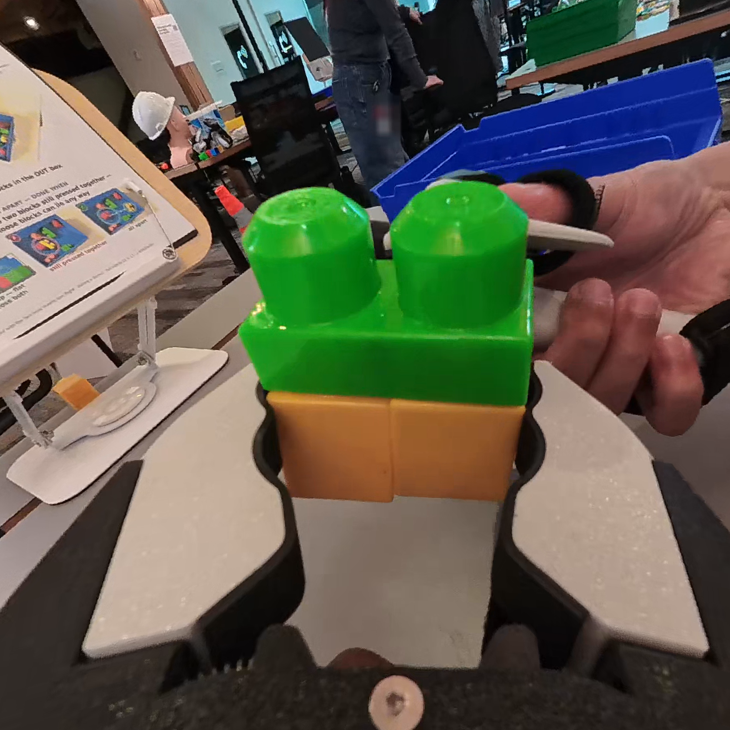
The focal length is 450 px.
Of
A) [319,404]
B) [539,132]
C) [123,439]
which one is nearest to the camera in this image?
[319,404]

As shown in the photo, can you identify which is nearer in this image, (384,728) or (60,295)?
(384,728)

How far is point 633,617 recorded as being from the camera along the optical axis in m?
0.06

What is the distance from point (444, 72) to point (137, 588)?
3216 millimetres

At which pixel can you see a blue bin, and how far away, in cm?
(592, 133), 51.1 cm

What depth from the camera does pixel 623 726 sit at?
4.3 cm

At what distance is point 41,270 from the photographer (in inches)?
16.15

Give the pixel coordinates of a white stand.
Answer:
(124, 409)

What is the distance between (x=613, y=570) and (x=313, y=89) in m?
4.40

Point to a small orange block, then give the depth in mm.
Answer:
(75, 390), 578 mm

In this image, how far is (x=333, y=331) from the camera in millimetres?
100

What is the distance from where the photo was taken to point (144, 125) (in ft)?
8.93

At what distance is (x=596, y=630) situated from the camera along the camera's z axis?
2.18 inches

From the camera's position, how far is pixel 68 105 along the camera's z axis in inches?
18.88

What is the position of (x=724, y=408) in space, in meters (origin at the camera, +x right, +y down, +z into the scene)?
(0.205, 0.025, 0.235)

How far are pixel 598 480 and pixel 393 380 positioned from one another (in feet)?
0.16

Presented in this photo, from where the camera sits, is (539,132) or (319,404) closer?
(319,404)

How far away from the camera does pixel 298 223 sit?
0.09 meters

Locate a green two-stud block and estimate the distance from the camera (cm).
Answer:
(384, 341), 9.8 cm

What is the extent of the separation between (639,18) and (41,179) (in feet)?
6.37

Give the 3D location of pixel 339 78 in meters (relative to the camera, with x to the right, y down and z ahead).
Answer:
(-0.101, -1.344, 2.241)
